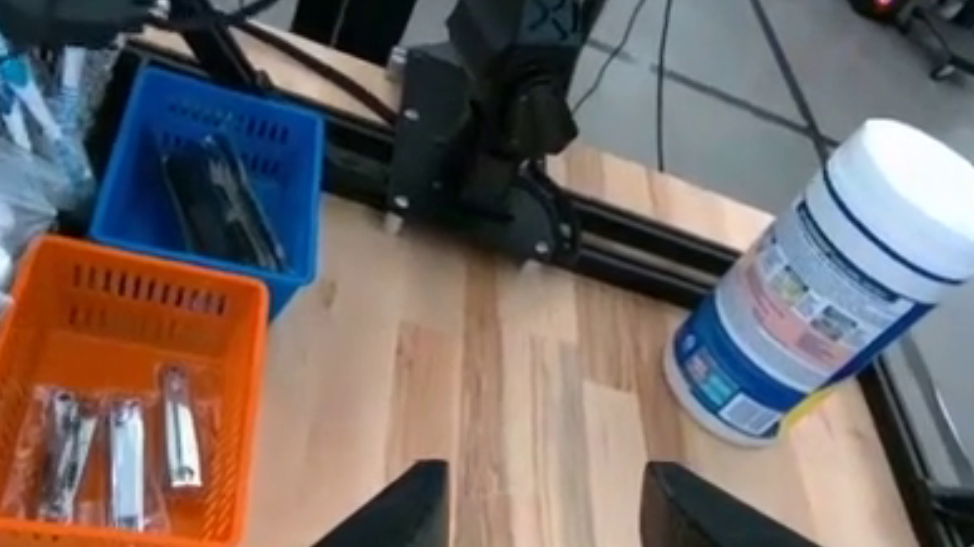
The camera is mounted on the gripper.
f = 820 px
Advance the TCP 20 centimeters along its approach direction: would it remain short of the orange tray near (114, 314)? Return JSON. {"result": true}
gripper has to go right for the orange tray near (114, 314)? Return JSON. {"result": false}
